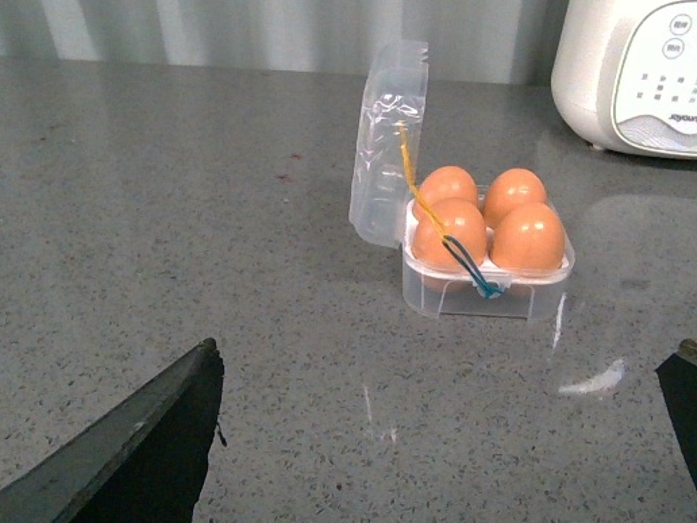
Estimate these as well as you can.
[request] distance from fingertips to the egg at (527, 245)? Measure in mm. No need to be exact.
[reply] 211
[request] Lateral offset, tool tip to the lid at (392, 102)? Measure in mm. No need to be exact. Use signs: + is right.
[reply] -9
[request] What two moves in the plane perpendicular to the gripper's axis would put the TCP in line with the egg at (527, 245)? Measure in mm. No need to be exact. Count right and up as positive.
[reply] [66, -81]
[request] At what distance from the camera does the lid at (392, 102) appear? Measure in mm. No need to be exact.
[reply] 260
